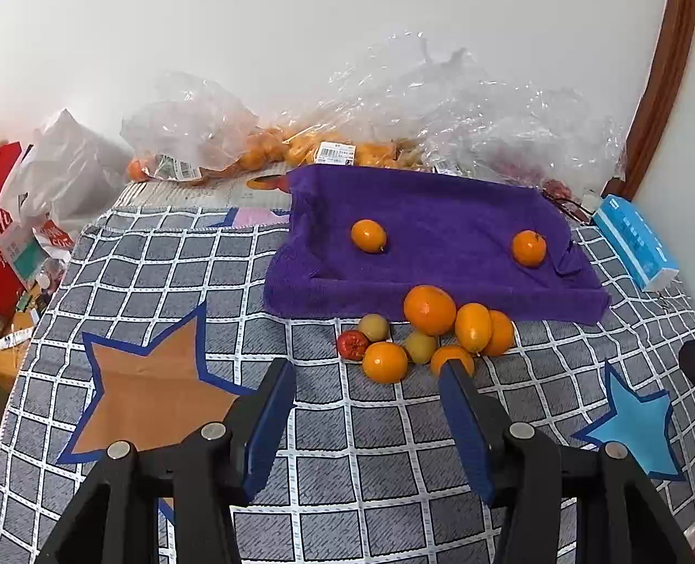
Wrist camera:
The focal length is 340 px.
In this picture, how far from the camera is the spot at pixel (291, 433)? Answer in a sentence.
From the lens, the spot at pixel (291, 433) is about 21.4 centimeters away.
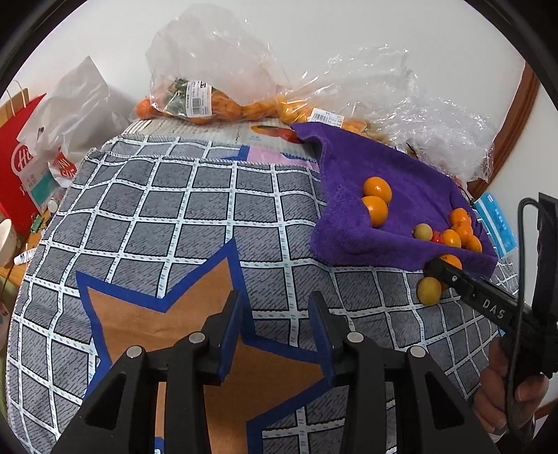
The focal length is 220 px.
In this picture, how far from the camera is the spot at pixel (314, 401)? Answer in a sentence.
From the lens, the spot at pixel (314, 401) is about 10.2 centimeters away.
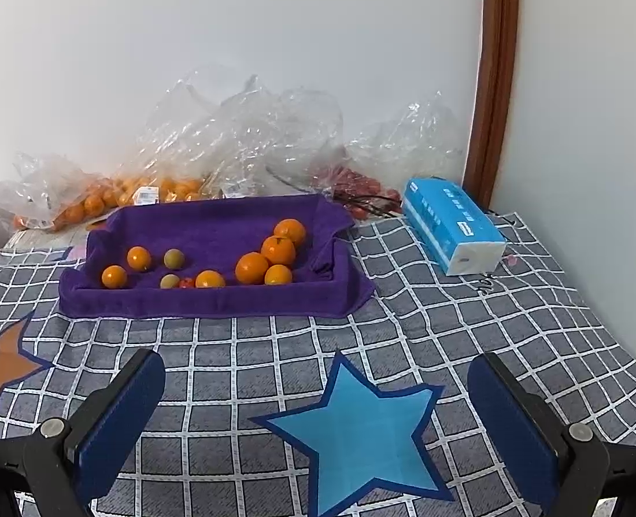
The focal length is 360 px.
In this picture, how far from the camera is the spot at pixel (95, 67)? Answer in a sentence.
From the lens, the spot at pixel (95, 67) is about 49.7 centimeters away.
